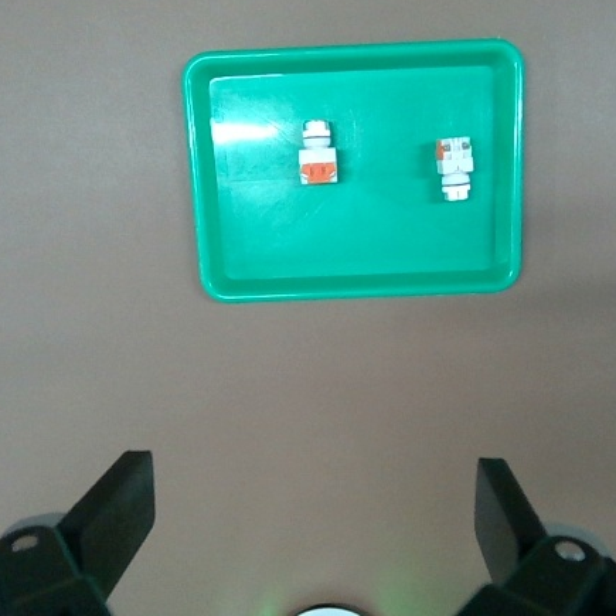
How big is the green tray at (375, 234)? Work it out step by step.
True span ≈ 33.6 cm
Edges: (192, 178), (522, 164)
Apparent span = √((522 − 192)² + (178 − 164)²) = 330 px
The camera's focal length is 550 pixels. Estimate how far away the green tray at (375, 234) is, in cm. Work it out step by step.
Depth = focal length × true span / apparent span = 550 × 33.6 / 330 = 56.0 cm
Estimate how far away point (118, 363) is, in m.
0.62
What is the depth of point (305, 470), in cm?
64.9
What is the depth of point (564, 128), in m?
0.57
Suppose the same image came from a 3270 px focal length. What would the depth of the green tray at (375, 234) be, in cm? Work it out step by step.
Depth = focal length × true span / apparent span = 3270 × 33.6 / 330 = 332.9 cm
